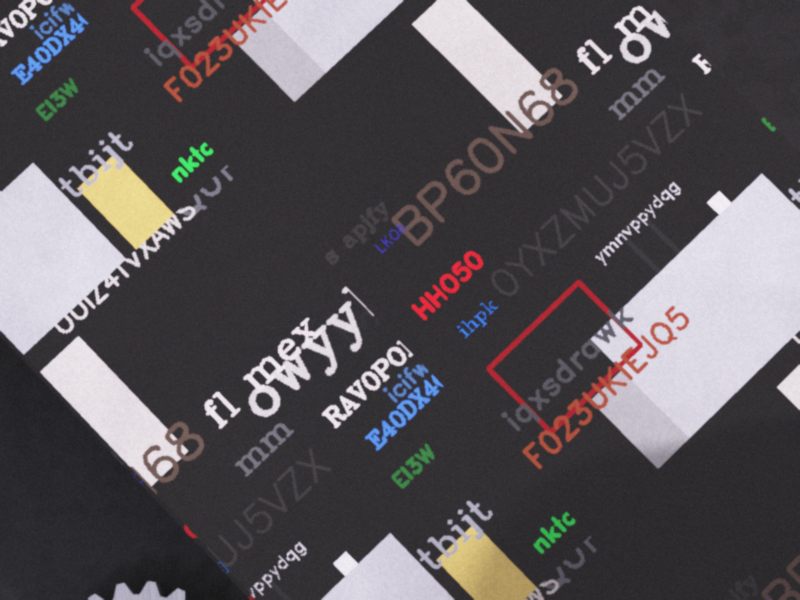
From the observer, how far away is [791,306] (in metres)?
0.549

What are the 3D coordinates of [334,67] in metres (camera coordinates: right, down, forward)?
(-0.015, -0.054, 0.560)

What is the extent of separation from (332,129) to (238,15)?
0.035 metres

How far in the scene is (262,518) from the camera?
541mm

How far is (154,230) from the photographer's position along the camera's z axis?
553 millimetres

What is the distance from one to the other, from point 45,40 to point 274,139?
5.8 centimetres

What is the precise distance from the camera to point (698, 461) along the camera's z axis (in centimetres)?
54.3

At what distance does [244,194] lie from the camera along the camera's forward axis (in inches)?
21.83

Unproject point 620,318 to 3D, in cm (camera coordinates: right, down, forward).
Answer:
(5.0, 0.4, 54.8)

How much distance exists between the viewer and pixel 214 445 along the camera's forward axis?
544 millimetres

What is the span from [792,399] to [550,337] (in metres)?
0.056

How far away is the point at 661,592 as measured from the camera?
538 mm

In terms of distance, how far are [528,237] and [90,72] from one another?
4.26 inches

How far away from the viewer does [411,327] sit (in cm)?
54.9

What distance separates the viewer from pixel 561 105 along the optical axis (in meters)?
0.557

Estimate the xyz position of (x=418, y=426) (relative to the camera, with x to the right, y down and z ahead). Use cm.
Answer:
(0.4, 2.8, 54.5)

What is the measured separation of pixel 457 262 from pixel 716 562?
89mm

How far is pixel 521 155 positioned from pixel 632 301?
42mm
